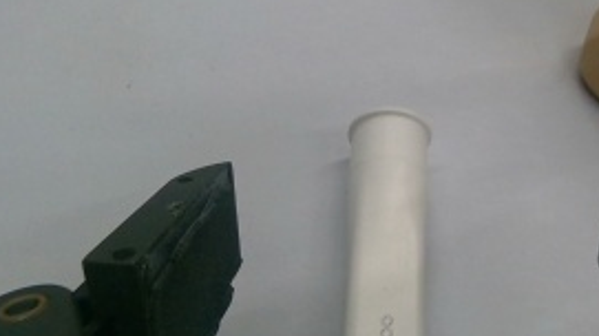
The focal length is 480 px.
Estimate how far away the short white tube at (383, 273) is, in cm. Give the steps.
Actual span: about 1.9 cm
Opposite edges: (350, 273), (423, 274)
Apparent span = sqrt((423 - 350)^2 + (274 - 273)^2) = 73 px
Distance = focal length * actual span / apparent span = 480 * 1.9 / 73 = 12.5 cm
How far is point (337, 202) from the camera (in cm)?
15.6
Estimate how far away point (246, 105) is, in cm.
17.3
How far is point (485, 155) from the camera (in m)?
0.177
